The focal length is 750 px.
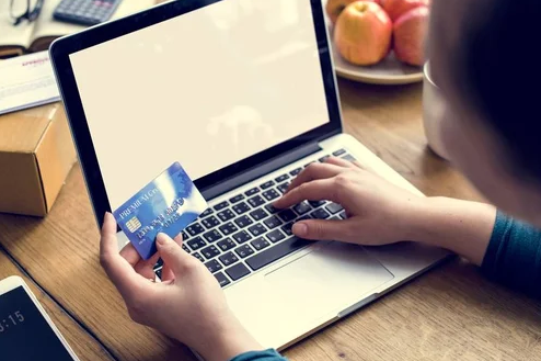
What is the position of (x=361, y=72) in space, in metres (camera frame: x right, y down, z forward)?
(0.14, -0.17, 1.17)

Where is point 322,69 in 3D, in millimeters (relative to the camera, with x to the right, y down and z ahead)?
(70, -150, 1015)

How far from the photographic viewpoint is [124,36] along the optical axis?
86cm

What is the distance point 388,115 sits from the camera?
114 cm

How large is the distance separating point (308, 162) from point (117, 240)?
289 mm

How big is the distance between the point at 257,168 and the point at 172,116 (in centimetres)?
14

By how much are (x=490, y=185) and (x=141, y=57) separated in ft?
1.55

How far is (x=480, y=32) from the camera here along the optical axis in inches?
18.5

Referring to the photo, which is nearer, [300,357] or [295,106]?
[300,357]

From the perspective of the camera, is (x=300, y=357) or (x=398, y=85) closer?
(x=300, y=357)

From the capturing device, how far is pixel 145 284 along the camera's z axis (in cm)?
78

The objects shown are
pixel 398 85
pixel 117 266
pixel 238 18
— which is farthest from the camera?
pixel 398 85

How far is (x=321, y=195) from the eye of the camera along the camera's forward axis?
36.6 inches

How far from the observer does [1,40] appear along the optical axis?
122cm

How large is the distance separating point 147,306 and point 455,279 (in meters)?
0.36

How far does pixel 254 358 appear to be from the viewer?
0.73m

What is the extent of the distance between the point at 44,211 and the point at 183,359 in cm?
30

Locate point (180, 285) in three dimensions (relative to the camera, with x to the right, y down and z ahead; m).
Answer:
(-0.09, 0.11, 0.79)

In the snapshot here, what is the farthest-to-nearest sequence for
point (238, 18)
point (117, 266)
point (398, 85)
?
1. point (398, 85)
2. point (238, 18)
3. point (117, 266)

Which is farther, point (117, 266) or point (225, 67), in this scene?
point (225, 67)

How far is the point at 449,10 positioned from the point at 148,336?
499mm

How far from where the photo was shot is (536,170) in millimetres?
497

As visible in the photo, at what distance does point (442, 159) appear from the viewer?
3.44 ft
